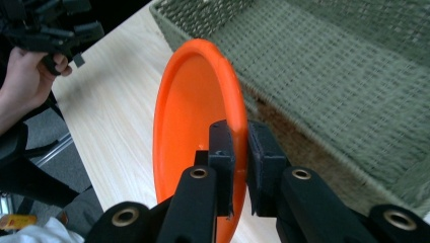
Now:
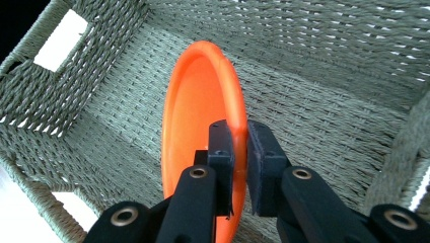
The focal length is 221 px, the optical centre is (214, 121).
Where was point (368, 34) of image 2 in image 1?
out of view
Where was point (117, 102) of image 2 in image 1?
[232, 42]
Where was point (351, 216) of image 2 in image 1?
on the gripper
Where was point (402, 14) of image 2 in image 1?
out of view
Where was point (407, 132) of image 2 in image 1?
out of view
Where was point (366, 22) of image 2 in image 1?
out of view
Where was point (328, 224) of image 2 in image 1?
on the gripper
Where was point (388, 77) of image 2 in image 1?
out of view
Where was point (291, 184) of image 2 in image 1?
on the gripper
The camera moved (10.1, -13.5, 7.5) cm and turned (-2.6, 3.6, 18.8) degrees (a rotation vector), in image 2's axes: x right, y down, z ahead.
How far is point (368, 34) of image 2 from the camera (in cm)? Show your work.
Same point in image 1: out of view, so can't triangulate
Depth by eye ~ 18.5 cm
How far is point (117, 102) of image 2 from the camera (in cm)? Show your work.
Same point in image 1: (232, 42)
Lens distortion: small
Without the rotation = (232, 42) rotated by (2.6, -3.6, -18.8) degrees = (190, 31)
Parallax in x = 190 - 117 = 73 px
Pixels from centre = 190 - 214 = -24 px
Depth = (focal length * move right - pixels from centre * move ahead) / parallax = (221 * 10.1 - (-24) * 7.5) / 73 = (2232.1 - (-180)) / 73 = 2412.1 / 73 = 33.0 cm
